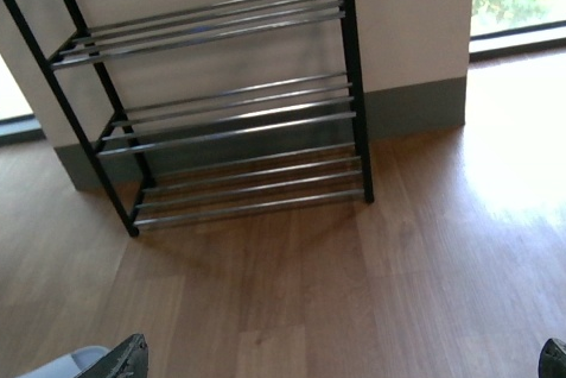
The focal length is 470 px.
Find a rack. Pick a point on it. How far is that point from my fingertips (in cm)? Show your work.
Where the fingertips would meet: at (342, 350), depth ≈ 10.0 cm
Rack: at (319, 172), depth ≈ 104.1 cm
Forward = object depth - fingertip depth = 104.1 - 10.0 = 94.1 cm
Right of the fingertips ≈ 2.4 cm
Down from the fingertips ≈ -18.0 cm
Total distance = sqrt(forward^2 + right^2 + down^2) = sqrt(94.1^2 + 2.4^2 + (-18.0)^2) = 95.8 cm
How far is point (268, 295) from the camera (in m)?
0.780
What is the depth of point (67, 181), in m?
1.179
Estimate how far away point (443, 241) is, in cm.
80.8
